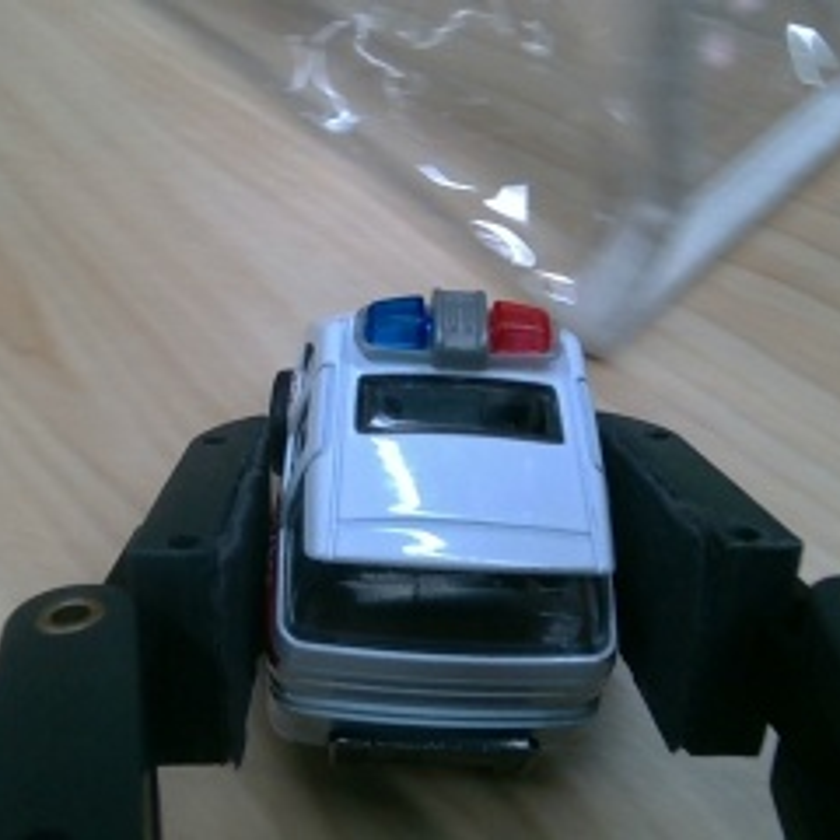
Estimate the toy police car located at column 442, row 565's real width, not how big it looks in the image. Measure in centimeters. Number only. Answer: 3.3
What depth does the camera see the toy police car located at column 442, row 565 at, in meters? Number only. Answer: 0.073
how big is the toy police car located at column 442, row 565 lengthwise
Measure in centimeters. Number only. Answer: 5.0
